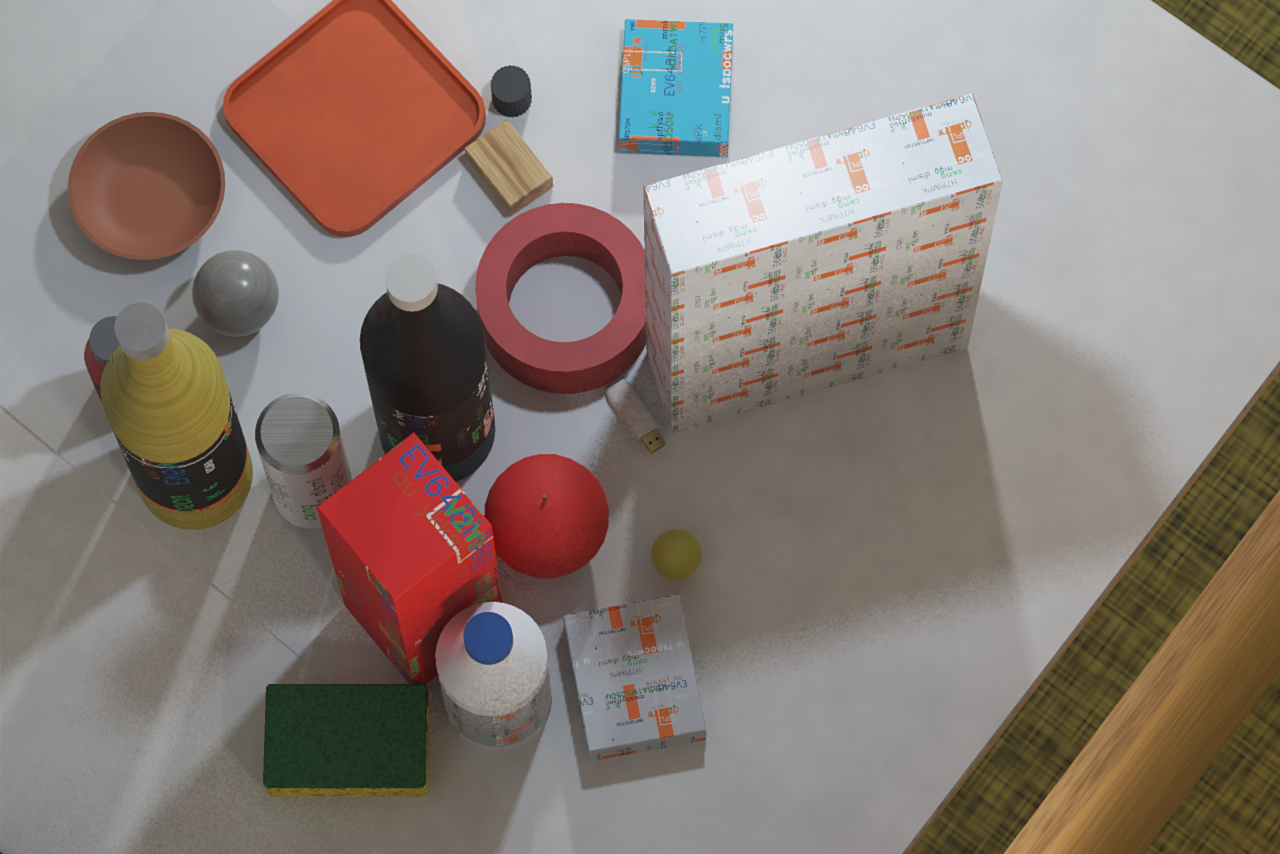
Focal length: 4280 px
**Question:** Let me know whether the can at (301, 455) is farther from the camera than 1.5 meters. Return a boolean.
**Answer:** True

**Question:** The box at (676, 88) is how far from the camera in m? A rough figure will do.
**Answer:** 2.8 meters.

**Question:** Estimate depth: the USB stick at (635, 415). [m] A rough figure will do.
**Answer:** 2.8 meters.

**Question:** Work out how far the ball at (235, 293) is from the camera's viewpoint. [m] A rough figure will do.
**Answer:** 2.8 meters.

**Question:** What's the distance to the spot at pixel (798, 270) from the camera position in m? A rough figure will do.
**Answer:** 2.6 meters.

